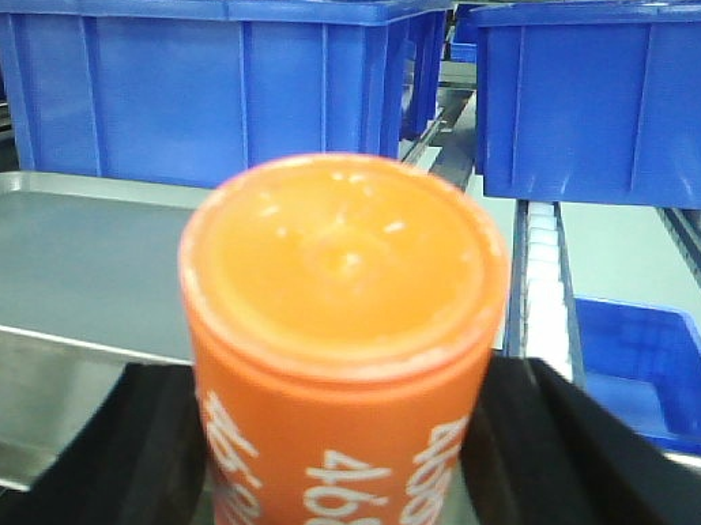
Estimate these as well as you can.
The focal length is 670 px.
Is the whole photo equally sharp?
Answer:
No, the nearest object and the dark shapes beside it look blurrier than the background.
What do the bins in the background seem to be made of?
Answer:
Plastic
How distant is the grey metal tray near (27, 246) from point (142, 388)? Measure in centimetres. Tell me briefly.
Answer:
Around 41.0cm.
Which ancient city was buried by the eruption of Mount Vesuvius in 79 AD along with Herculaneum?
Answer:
Pompeii was buried by that eruption.
Calculate the distance from point (413, 61) to the orange capacitor near (346, 272). Measure in centimetres. Tell me briefly.
Answer:
Just about 69.7cm.
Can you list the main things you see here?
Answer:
Orange cylinder, gripper fingers, bins, metal tray, roller track
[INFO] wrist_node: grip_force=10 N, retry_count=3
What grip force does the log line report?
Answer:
The log line reports a grip force of 10 N.
